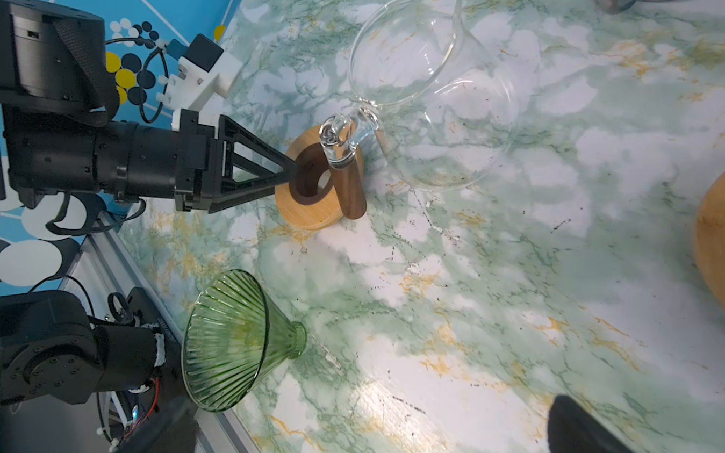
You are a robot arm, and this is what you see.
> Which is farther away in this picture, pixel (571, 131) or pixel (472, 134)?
I think pixel (472, 134).
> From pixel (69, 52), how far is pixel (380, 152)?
My estimate is 24.2 centimeters.
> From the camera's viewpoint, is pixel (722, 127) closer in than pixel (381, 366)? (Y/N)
Y
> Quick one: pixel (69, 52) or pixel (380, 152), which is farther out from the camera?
Pixel (380, 152), by depth.
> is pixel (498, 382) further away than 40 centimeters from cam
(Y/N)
N
